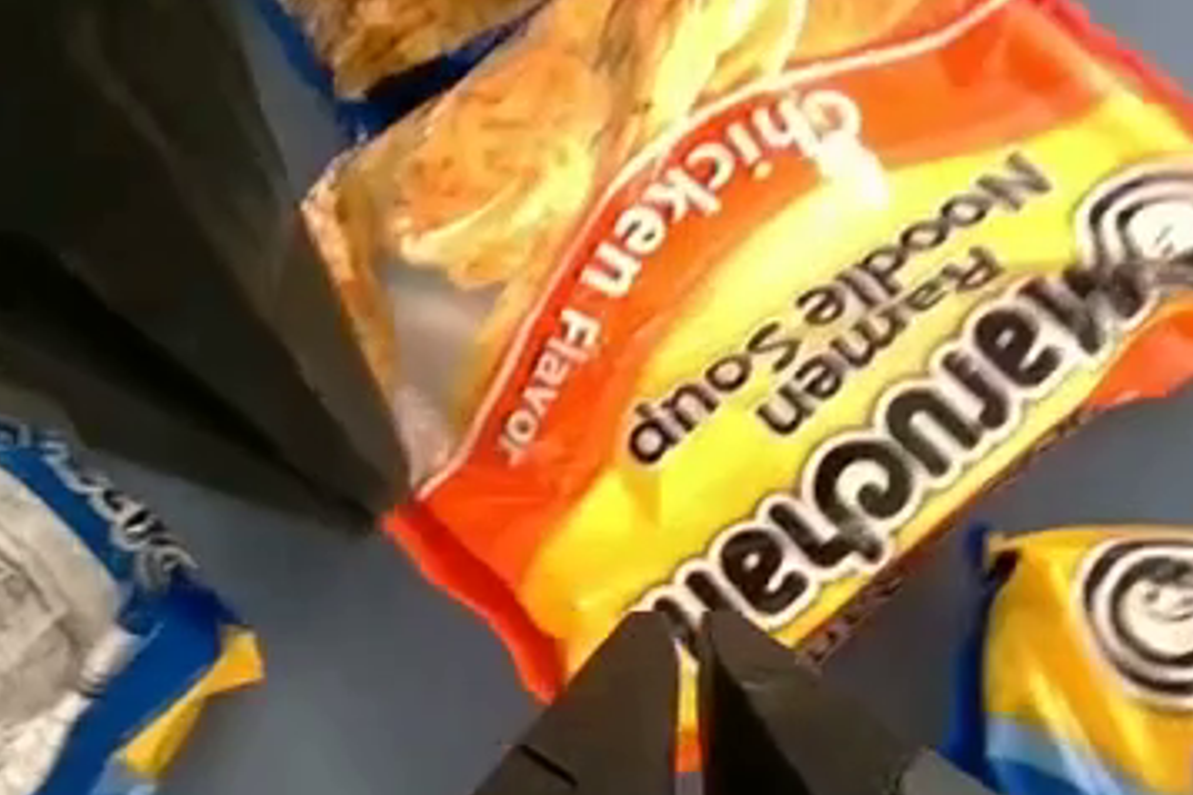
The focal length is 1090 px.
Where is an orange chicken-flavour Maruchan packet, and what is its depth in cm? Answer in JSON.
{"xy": [813, 225], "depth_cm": 14.7}
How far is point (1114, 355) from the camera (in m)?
0.137
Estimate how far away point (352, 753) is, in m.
0.172
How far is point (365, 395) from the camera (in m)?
0.130
